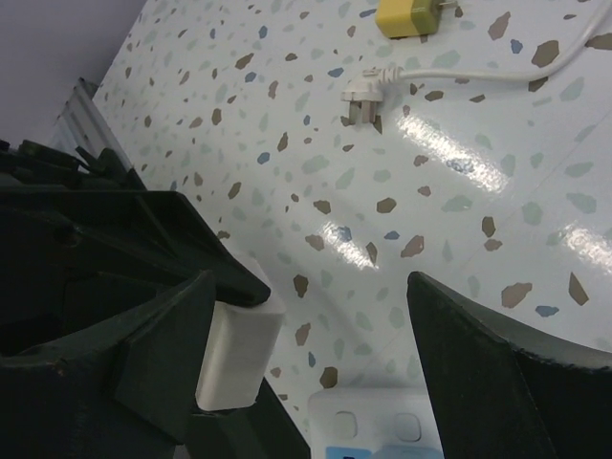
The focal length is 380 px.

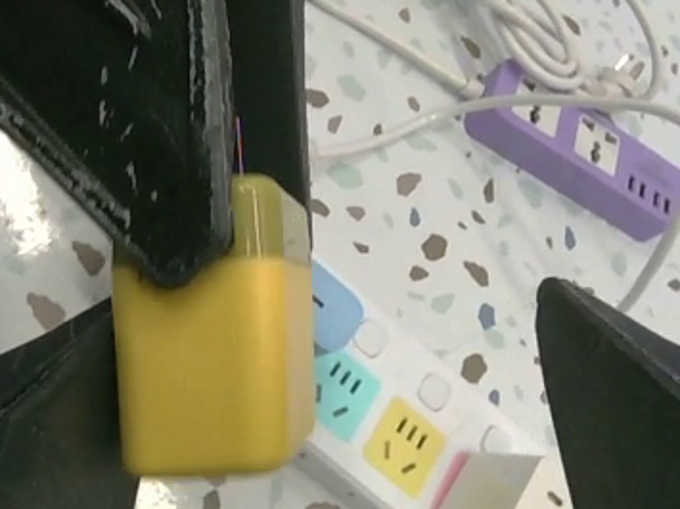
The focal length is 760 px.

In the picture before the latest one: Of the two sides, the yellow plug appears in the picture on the right.
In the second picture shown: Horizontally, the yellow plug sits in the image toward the left.
